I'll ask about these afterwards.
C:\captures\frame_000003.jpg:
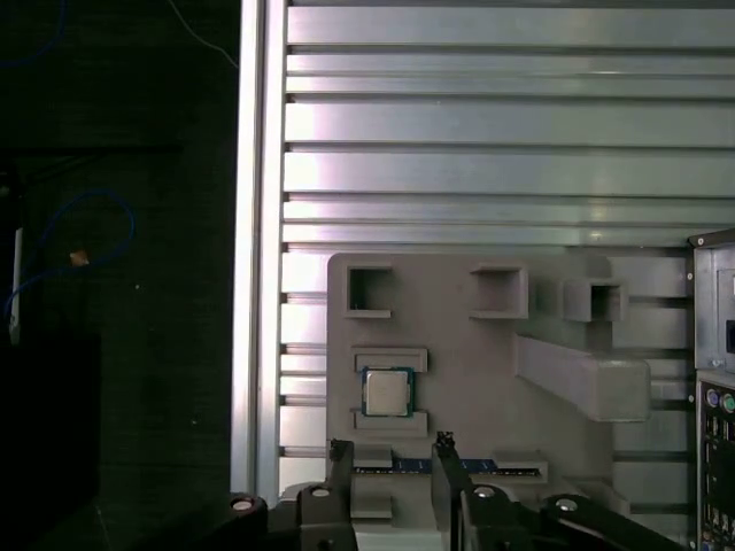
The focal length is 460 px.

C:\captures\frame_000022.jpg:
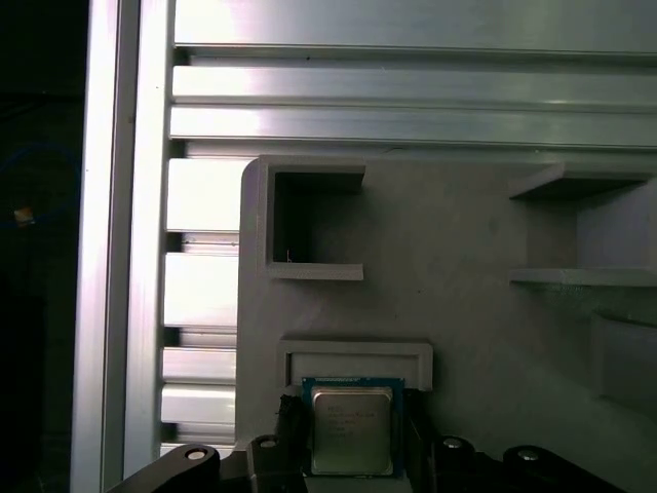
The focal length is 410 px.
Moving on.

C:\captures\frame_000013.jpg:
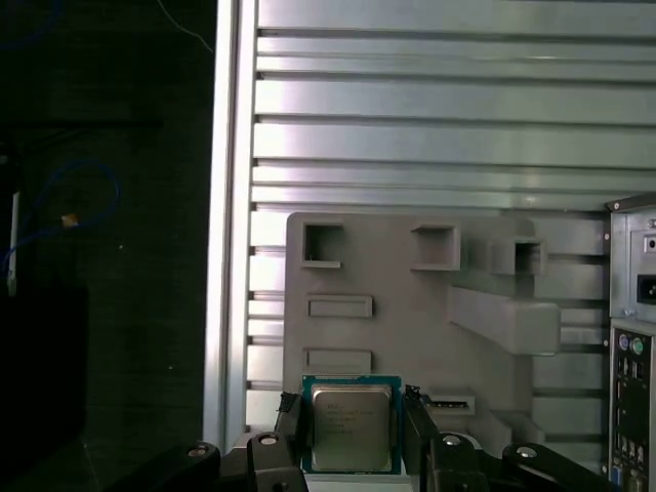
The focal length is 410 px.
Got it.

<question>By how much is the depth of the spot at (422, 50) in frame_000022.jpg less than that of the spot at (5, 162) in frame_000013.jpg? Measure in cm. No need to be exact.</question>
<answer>92 centimetres</answer>
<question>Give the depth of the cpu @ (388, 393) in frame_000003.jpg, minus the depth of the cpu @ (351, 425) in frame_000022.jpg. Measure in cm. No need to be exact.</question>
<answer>19 centimetres</answer>
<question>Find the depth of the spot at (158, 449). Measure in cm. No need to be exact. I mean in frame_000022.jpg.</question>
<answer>17 centimetres</answer>
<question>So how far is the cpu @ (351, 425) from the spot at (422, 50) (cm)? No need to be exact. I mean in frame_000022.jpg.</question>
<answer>15 centimetres</answer>
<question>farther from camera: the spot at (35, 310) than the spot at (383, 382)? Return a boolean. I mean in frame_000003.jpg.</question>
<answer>true</answer>
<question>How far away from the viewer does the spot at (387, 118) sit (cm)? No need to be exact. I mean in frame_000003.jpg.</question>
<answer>36 centimetres</answer>
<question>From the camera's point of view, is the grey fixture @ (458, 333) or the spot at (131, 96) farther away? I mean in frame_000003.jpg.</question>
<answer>the spot at (131, 96)</answer>
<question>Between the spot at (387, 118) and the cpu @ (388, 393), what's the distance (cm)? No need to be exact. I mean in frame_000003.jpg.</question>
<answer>21 centimetres</answer>
